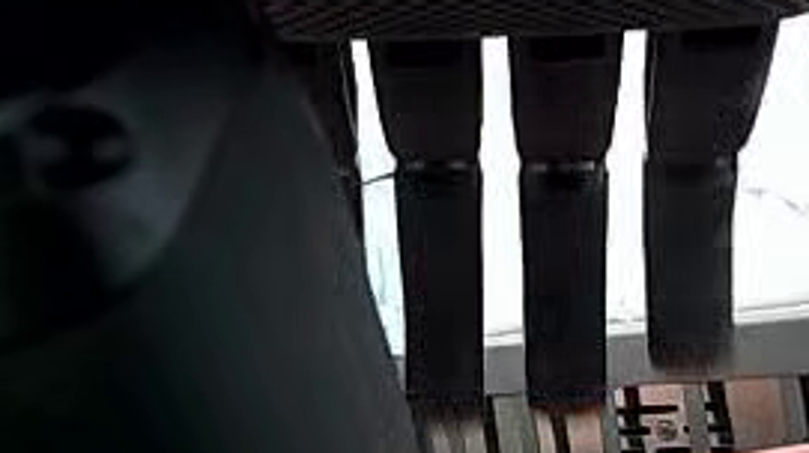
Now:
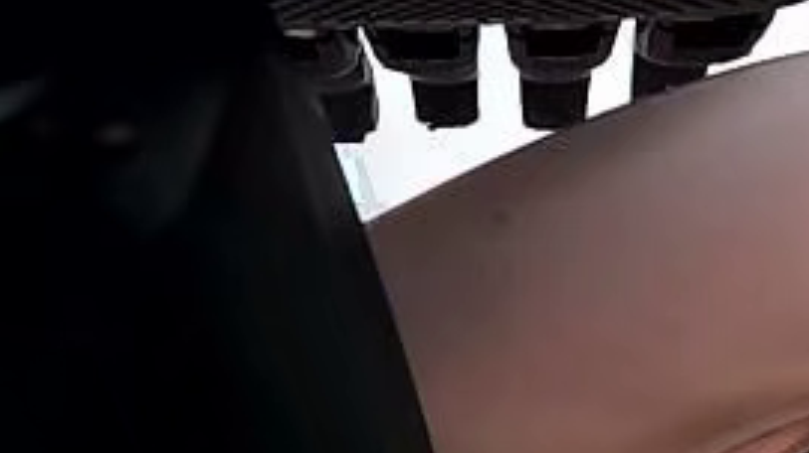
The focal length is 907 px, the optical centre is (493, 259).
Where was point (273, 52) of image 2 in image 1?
on the gripper
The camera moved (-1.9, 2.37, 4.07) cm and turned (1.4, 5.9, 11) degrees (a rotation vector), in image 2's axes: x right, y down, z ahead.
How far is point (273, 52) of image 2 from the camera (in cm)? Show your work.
In image 1: it moves with the camera, so can't triangulate
Depth by eye ≈ 5.4 cm
